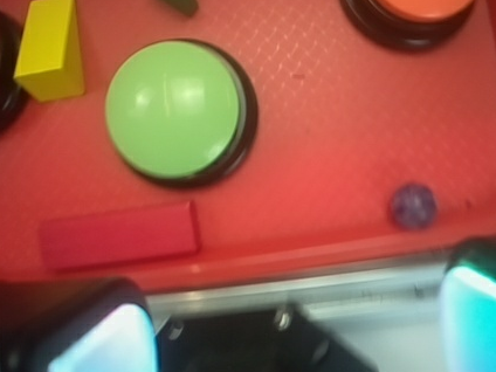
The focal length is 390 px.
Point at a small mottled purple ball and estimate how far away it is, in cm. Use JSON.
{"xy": [412, 202], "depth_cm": 22.0}
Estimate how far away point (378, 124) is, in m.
0.24
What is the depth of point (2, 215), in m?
0.23
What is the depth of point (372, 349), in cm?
23.4
